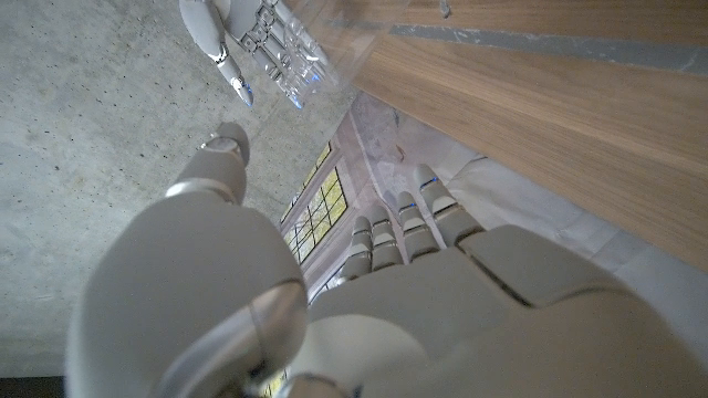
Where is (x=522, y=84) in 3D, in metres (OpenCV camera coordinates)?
(0.182, -0.117, 0.258)

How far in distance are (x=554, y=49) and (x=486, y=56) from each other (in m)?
0.075

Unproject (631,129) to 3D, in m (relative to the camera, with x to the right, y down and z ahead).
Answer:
(0.235, -0.058, 0.205)

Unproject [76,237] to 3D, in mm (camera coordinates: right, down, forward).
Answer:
(-873, 93, 791)

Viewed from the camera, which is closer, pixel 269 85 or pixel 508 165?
pixel 508 165

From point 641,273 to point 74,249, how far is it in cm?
134.8

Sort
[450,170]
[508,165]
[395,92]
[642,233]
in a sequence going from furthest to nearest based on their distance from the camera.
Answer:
1. [395,92]
2. [450,170]
3. [508,165]
4. [642,233]

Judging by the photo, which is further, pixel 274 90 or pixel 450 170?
pixel 274 90

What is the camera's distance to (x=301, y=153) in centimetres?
97.4

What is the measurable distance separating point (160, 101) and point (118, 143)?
0.168m

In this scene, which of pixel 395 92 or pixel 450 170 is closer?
pixel 450 170

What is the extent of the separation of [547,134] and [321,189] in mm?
590

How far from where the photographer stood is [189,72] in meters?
0.715

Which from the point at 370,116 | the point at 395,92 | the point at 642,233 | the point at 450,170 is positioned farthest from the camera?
the point at 370,116

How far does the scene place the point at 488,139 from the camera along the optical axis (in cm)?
41.2

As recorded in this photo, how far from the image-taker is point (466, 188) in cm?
47.6

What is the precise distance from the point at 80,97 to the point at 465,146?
0.956m

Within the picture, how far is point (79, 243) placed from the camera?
80.3cm

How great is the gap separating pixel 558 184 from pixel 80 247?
1.277 m

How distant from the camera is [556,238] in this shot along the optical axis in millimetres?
360

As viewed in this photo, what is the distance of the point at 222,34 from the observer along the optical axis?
1.018 ft

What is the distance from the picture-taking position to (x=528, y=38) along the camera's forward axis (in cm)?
21.2

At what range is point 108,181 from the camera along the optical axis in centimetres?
75.6
